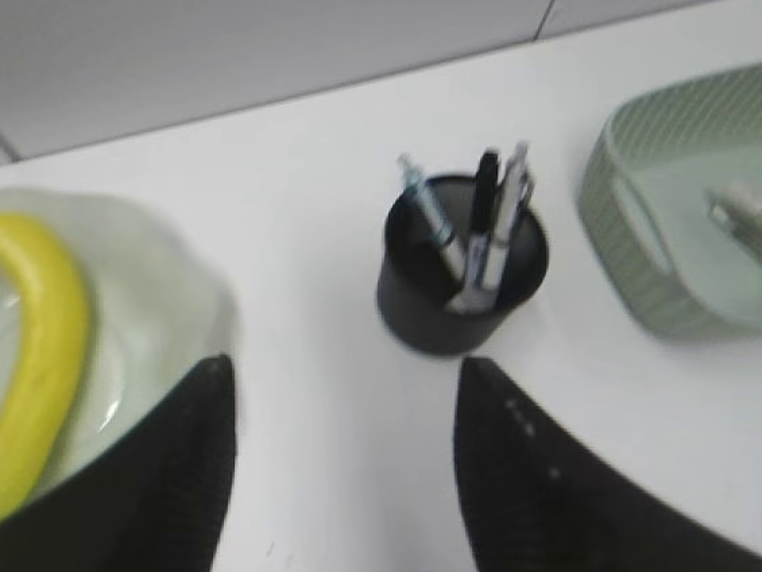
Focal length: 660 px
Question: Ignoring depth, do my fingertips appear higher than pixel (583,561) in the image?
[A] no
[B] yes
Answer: B

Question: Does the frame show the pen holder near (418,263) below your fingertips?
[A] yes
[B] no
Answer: B

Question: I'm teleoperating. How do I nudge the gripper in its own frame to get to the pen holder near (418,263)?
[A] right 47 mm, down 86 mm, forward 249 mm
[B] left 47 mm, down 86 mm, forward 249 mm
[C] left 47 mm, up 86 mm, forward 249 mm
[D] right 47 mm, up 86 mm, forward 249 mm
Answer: A

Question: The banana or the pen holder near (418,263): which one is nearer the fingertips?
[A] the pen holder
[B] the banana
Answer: A

